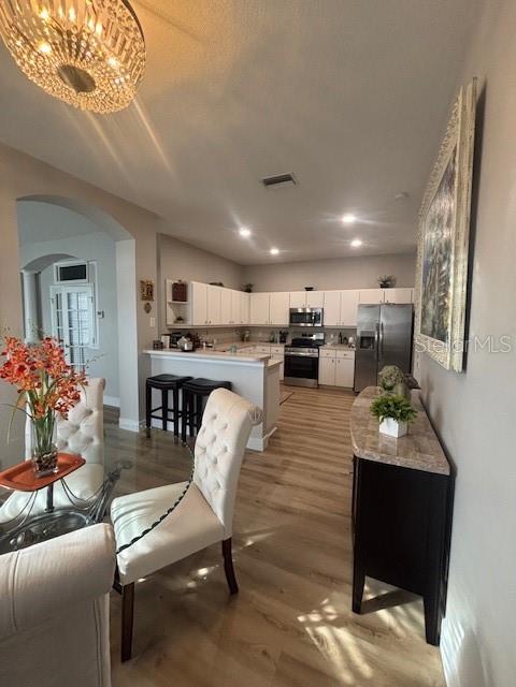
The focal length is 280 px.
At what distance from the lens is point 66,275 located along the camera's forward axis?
17.8 ft

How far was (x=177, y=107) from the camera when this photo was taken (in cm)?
186

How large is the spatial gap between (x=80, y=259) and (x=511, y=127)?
5.86 metres

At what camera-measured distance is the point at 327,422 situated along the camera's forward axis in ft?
13.3

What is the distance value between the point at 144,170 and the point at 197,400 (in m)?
2.49

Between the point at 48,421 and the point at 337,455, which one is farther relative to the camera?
the point at 337,455

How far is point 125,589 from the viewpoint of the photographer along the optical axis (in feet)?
3.97

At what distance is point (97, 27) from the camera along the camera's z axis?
1094mm

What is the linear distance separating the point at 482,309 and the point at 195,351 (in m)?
3.22

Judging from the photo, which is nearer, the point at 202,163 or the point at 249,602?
the point at 249,602

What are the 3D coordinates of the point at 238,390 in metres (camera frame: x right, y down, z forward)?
(-0.24, 0.56, 3.37)

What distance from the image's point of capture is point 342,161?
2.48 metres

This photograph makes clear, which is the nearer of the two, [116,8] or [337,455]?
[116,8]

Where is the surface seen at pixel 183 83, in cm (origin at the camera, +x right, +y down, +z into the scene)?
(-44, -154, 167)

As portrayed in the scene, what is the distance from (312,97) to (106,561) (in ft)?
7.89

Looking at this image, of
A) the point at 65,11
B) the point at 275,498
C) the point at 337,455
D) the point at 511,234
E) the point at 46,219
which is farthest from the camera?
the point at 46,219

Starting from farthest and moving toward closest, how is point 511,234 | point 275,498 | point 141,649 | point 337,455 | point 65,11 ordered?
point 337,455
point 275,498
point 141,649
point 65,11
point 511,234

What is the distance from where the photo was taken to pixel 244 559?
175cm

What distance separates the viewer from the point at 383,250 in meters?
5.61

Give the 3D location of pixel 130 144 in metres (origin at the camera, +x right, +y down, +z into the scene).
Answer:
(-1.01, -1.58, 2.24)

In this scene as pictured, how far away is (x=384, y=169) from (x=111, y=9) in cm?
231

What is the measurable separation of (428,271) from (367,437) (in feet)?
3.97

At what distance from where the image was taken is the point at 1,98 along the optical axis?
178 cm
